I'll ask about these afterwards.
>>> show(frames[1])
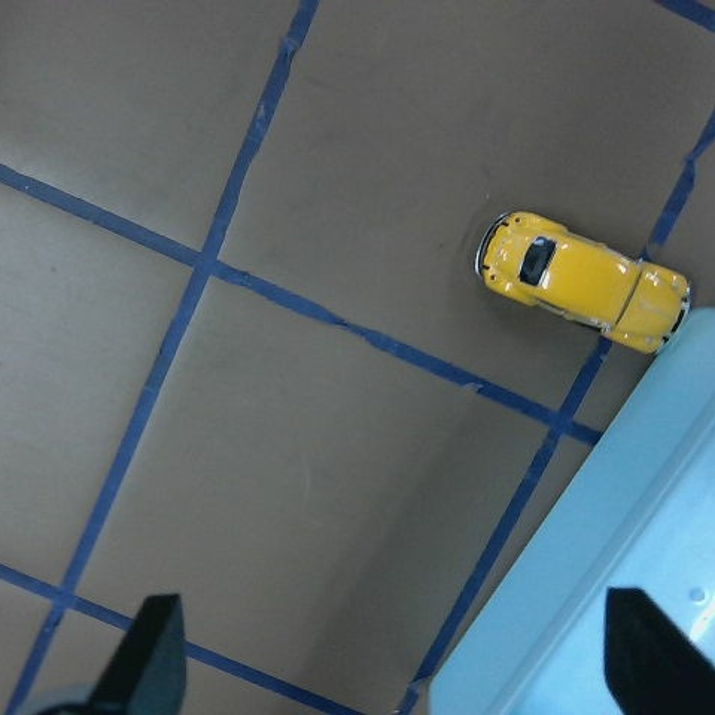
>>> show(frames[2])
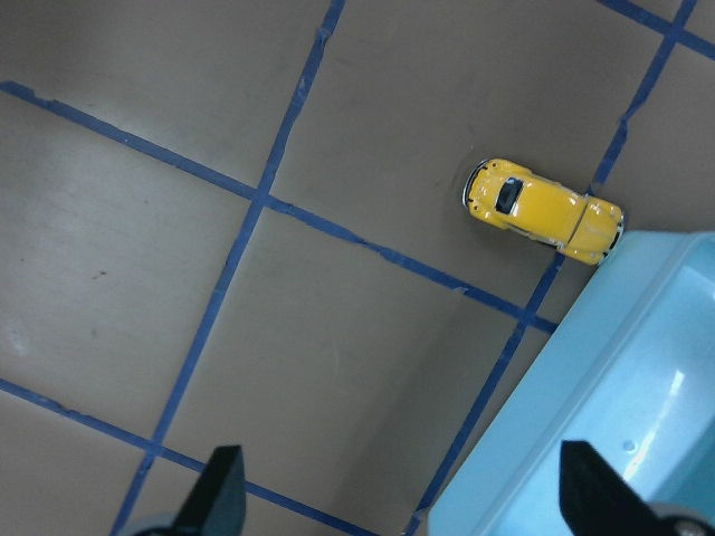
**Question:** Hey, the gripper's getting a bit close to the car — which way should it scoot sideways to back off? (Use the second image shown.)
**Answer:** Left.

